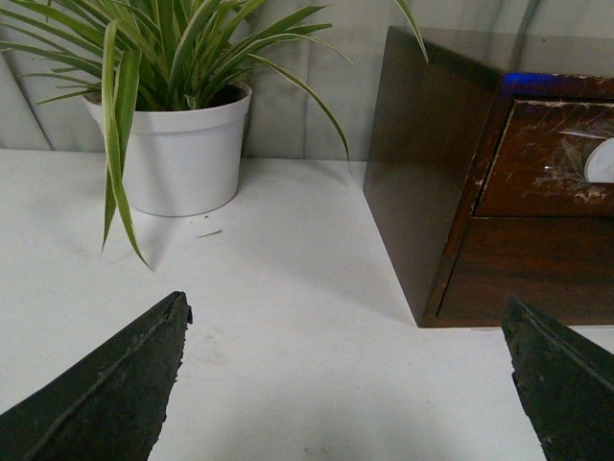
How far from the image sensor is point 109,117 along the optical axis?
310 mm

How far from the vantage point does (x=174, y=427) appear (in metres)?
0.247

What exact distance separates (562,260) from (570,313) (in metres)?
0.072

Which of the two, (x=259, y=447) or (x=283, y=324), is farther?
(x=283, y=324)

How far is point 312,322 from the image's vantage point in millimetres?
332

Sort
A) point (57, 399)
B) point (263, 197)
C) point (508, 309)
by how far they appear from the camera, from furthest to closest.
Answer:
point (263, 197) > point (508, 309) > point (57, 399)

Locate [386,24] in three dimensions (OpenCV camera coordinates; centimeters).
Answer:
(10.2, -27.4, 49.3)

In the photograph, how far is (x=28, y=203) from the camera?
464 mm

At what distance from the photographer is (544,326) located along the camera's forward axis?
0.084 metres

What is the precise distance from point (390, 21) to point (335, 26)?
0.073 meters

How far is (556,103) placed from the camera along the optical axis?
0.729 ft

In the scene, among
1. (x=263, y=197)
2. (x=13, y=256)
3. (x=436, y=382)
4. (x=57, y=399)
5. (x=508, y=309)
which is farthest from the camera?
(x=263, y=197)

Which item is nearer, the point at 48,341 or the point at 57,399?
the point at 57,399

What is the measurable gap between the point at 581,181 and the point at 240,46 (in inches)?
13.42

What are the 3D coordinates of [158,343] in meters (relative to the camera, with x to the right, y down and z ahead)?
(-0.032, 0.023, 0.082)

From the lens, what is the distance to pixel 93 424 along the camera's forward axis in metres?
0.063

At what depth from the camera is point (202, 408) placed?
0.259m

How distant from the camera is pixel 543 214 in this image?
26.7 cm

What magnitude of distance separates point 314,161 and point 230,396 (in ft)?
1.384

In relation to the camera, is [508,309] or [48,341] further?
[48,341]

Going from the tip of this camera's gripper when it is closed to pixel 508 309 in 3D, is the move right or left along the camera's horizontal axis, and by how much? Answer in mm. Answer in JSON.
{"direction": "right", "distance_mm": 42}

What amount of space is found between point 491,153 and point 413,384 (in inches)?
6.83

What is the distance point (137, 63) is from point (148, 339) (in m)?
0.339

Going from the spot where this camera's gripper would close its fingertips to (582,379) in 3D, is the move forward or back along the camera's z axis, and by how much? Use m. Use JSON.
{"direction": "back", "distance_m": 0.029}

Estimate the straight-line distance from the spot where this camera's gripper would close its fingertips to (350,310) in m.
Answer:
0.251

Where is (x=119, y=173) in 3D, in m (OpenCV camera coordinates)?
(-0.155, -0.051, 0.313)

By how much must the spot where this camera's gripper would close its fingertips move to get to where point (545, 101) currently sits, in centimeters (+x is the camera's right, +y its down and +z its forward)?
(12.9, -9.7, 12.0)
